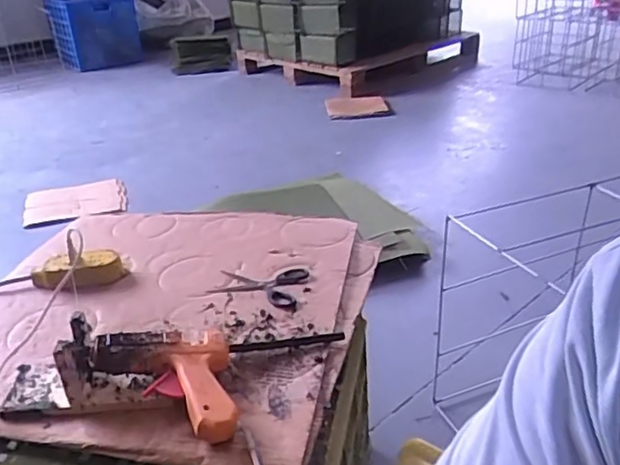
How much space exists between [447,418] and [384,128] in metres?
1.619

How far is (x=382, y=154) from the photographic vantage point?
224.6cm

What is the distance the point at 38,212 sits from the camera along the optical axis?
1.900 metres

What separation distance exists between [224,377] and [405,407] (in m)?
0.516

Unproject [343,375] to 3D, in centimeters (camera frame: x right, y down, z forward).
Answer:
(4.2, 17.7, 74.7)

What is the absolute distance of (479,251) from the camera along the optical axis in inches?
52.04

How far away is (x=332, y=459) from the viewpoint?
2.132 ft

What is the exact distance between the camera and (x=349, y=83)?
2.862 meters

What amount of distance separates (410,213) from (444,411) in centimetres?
81.5

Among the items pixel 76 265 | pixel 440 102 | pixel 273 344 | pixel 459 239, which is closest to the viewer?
pixel 273 344

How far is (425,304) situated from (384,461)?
1.827 feet

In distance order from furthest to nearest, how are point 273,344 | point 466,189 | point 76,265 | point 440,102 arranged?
point 440,102 > point 466,189 > point 76,265 > point 273,344

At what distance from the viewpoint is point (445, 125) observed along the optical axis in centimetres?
249.6

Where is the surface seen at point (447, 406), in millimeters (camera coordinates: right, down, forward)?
(252, 320, 1115)

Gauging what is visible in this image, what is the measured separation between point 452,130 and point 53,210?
5.056 ft

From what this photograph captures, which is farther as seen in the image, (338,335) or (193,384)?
(338,335)

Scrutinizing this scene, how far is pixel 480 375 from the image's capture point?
115.6cm

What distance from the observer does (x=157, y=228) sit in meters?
1.075

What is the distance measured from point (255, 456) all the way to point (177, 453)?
0.082 m

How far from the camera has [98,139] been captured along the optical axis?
2.581 meters

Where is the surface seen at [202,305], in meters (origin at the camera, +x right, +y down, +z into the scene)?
(-0.152, 0.103, 0.845)

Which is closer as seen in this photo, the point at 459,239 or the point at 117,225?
the point at 117,225

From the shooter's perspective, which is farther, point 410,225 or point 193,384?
point 410,225
